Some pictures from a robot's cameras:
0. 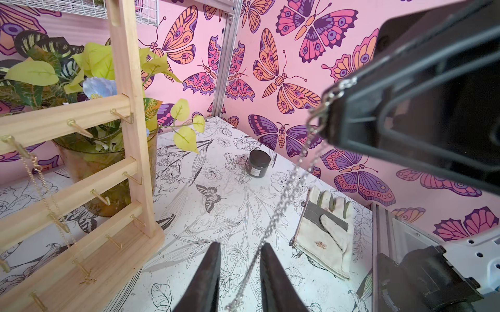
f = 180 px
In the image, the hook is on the left.
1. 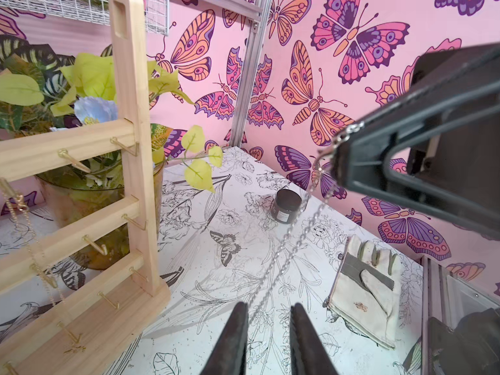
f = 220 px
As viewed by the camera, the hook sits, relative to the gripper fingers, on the left.
